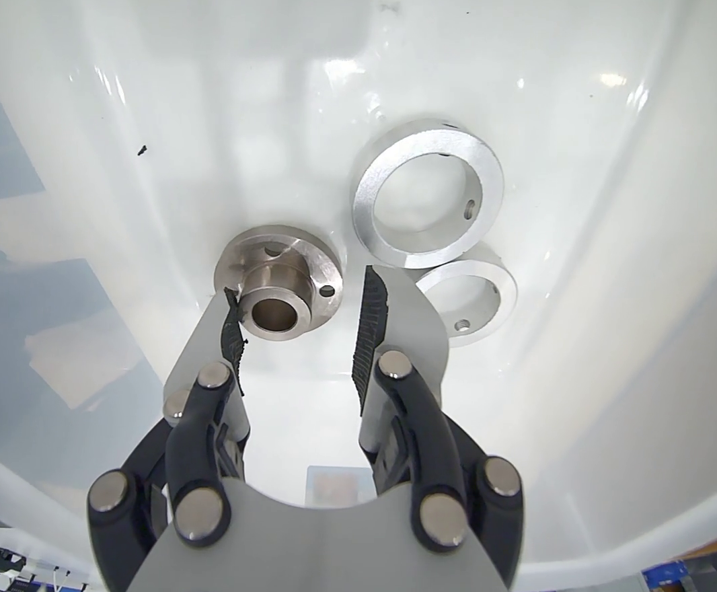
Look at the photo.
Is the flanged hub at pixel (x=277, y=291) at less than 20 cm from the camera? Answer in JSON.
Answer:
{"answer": true}
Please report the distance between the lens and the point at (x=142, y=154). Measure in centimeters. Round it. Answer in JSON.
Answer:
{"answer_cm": 11}
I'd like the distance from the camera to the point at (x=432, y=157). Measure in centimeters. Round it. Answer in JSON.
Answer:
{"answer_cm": 11}
